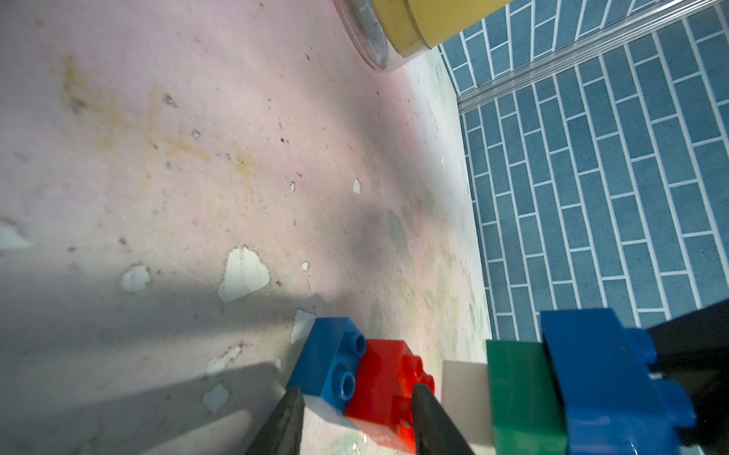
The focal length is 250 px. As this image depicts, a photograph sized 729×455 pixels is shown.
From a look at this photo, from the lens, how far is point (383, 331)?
16.7 cm

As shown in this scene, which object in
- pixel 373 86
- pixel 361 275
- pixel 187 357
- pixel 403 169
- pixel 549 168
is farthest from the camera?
pixel 549 168

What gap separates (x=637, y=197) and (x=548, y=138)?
0.672 ft

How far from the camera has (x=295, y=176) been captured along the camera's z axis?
0.12m

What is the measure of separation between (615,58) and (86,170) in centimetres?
86.1

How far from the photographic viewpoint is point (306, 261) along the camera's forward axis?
11.6 cm

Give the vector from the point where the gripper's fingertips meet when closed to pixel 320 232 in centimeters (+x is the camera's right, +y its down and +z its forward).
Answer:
(-1.8, -5.5, 3.2)

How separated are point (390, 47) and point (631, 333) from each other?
0.703 ft

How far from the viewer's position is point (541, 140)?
610 millimetres

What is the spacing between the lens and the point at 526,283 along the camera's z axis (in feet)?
1.99

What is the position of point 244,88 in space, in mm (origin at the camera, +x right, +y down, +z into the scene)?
(-44, -57, 101)

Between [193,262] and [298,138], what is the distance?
0.07m

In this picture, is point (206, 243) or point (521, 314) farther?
point (521, 314)

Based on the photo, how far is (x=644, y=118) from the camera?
20.47 inches

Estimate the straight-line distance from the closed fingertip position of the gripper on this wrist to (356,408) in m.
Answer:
0.006

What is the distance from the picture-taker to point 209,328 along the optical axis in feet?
0.26

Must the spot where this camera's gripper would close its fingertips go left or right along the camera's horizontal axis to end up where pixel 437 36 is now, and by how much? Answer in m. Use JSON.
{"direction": "right", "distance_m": 0.062}

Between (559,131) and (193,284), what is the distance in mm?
774

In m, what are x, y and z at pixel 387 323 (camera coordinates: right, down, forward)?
(0.021, 0.051, 0.174)

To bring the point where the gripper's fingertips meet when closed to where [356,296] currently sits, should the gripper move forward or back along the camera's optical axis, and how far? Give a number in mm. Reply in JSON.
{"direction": "forward", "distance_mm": 51}

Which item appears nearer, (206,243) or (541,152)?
(206,243)

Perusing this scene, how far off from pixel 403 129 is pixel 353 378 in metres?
0.23

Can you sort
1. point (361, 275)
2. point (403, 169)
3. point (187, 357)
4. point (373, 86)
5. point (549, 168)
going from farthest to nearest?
point (549, 168), point (403, 169), point (373, 86), point (361, 275), point (187, 357)

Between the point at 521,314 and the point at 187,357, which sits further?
the point at 521,314

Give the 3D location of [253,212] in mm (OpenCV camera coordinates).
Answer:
(-39, -11, 97)

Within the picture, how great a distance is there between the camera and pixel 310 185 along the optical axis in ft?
0.41

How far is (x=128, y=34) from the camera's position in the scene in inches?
2.82
